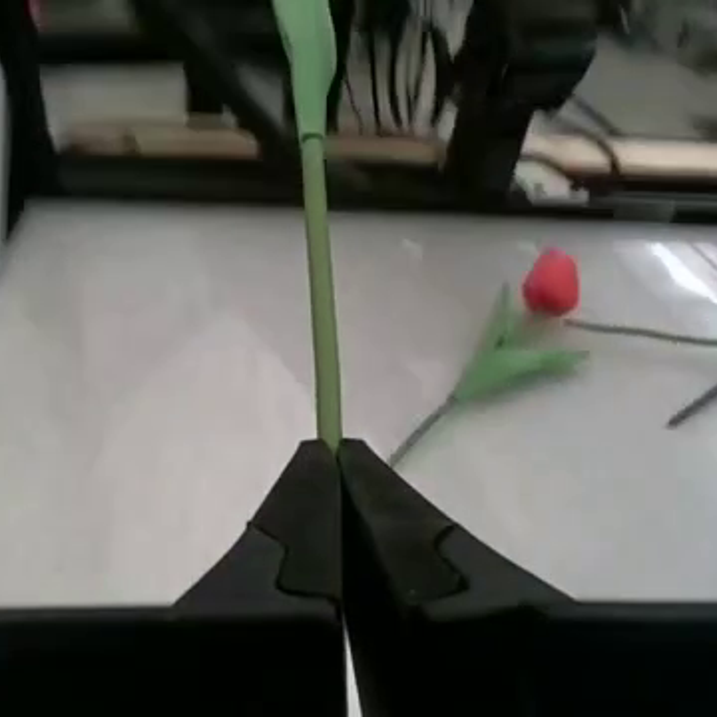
the red tulip located at 552,287 width:
3.4 centimeters
the red tulip located at 552,287 z-depth:
41.0 centimeters
distance camera to the broad green leaf located at 504,369:
37.5 centimeters
distance from the broad green leaf located at 504,369 to the red tulip located at 552,287:
7.6 centimeters
